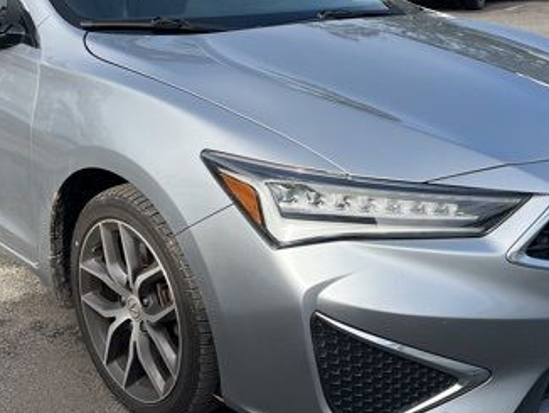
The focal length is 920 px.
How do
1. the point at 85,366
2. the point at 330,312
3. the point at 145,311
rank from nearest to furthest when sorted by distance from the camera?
the point at 330,312 < the point at 145,311 < the point at 85,366

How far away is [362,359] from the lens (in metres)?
2.20

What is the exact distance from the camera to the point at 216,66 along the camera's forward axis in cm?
271

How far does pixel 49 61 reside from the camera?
2924 millimetres

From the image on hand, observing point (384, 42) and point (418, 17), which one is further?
point (418, 17)

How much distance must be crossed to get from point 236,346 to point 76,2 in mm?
1418

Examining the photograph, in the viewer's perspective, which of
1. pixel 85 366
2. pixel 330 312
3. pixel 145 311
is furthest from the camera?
pixel 85 366

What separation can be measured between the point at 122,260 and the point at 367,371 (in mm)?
915

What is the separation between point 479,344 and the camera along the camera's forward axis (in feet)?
7.11

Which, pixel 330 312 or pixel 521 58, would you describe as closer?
pixel 330 312

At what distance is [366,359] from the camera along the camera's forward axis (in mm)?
2196

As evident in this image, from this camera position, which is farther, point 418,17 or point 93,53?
point 418,17

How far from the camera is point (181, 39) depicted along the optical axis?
2952 millimetres

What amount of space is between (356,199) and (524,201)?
0.41m

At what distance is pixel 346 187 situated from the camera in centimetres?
219

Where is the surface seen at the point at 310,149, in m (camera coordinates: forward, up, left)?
(2.27, 0.14, -0.09)

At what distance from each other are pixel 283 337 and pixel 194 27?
128 centimetres

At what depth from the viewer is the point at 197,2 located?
10.9ft

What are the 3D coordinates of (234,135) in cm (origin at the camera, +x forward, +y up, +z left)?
(234, 18, 10)

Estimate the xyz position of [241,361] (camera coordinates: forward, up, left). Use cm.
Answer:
(235, -39, 8)

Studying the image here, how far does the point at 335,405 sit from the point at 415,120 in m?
0.77

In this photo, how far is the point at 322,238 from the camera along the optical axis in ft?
7.11

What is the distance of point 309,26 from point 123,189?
39.6 inches
